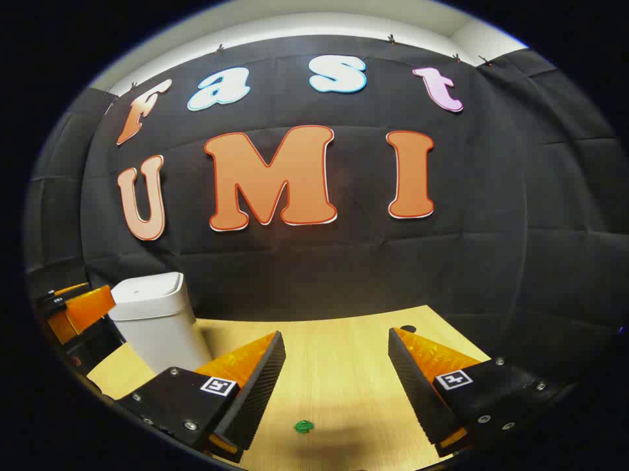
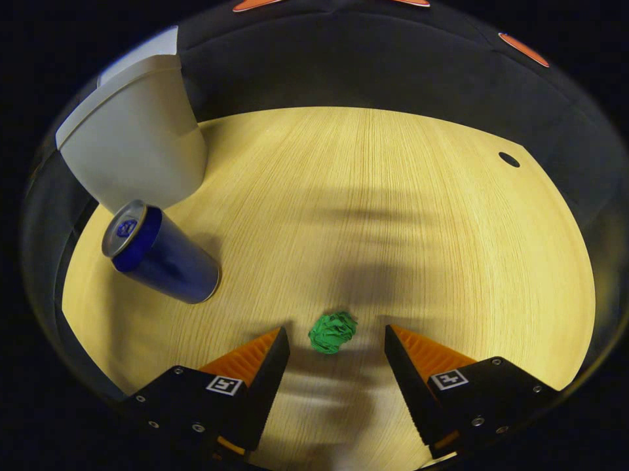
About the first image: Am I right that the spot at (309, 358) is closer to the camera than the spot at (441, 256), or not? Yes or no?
Yes
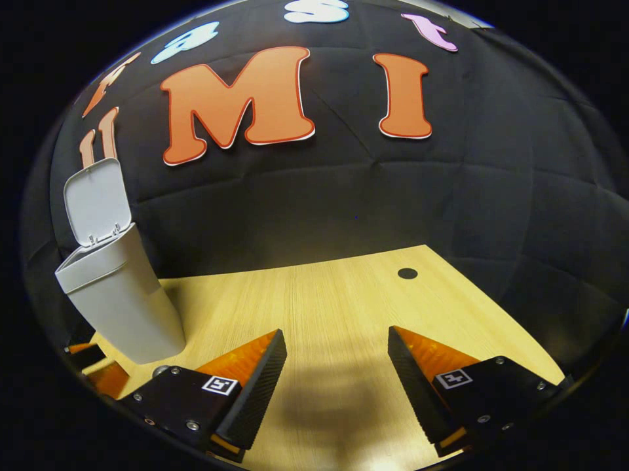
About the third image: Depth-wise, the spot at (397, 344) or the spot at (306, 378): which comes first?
The spot at (397, 344)
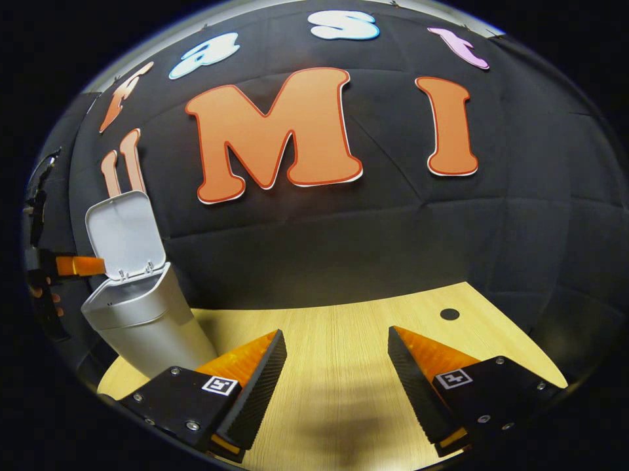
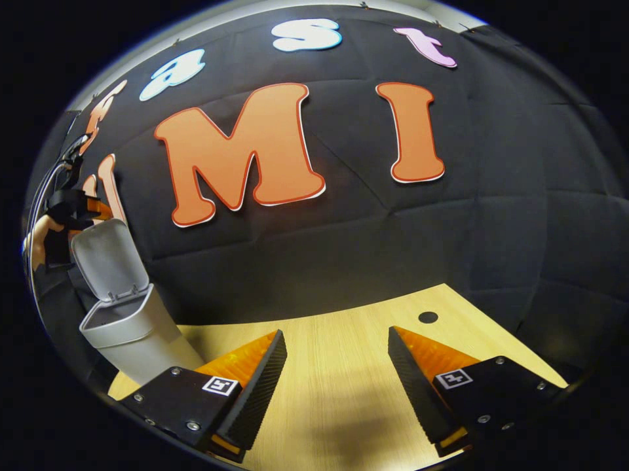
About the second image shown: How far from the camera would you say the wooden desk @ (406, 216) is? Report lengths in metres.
About 0.21m
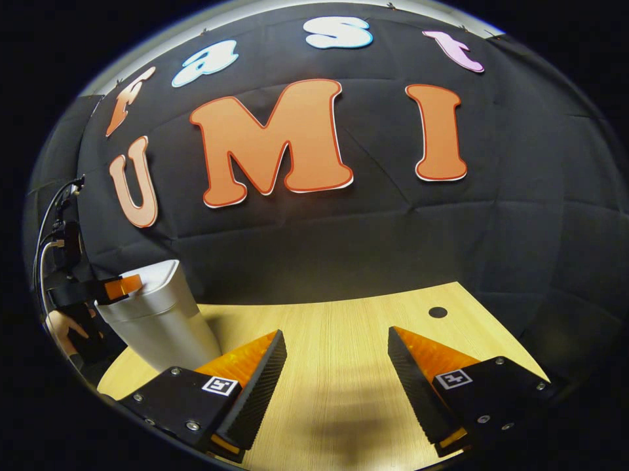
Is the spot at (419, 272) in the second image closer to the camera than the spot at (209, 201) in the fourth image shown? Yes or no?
Yes
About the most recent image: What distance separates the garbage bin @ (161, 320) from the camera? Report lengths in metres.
About 0.26m
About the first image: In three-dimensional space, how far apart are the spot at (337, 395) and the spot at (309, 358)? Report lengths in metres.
About 0.15m
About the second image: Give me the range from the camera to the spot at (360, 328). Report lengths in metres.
About 0.15m
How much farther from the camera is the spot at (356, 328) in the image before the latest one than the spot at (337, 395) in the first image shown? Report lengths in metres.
0.20m
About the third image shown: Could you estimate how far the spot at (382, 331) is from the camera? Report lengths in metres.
About 0.36m
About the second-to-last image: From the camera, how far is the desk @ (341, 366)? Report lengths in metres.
About 0.38m
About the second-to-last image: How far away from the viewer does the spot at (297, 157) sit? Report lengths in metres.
About 0.39m
